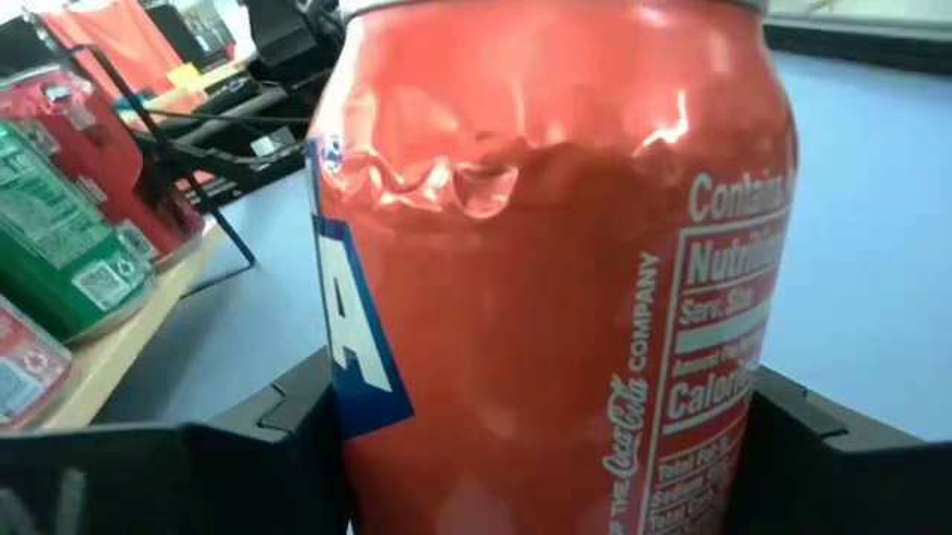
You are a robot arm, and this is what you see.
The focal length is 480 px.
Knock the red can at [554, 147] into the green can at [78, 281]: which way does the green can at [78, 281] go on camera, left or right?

Left.

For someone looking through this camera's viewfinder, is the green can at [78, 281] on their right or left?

Left.

